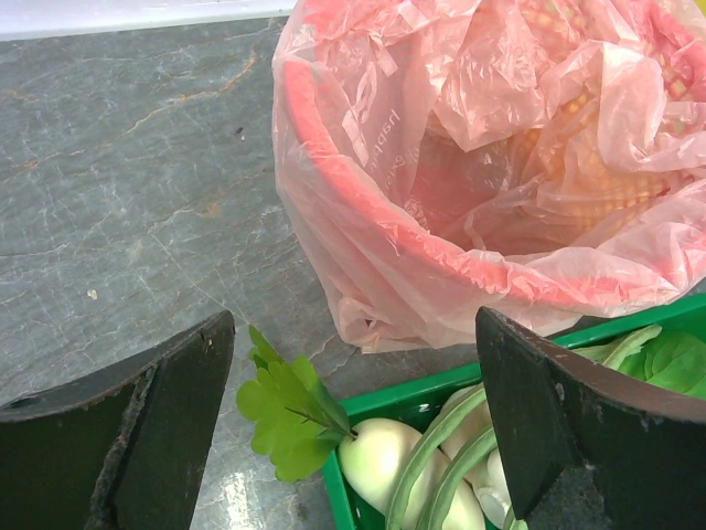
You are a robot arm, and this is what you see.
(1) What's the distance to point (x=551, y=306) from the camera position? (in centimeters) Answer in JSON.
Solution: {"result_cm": 17.7}
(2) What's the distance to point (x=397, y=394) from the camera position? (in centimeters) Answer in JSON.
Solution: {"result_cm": 30.5}
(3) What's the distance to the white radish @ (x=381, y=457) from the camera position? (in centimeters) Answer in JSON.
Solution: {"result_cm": 27.3}
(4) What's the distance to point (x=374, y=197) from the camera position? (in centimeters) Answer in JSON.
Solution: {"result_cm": 18.3}
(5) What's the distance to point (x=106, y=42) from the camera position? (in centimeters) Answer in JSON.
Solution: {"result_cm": 48.9}
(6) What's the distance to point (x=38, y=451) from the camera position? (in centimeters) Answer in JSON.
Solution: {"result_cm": 6.1}
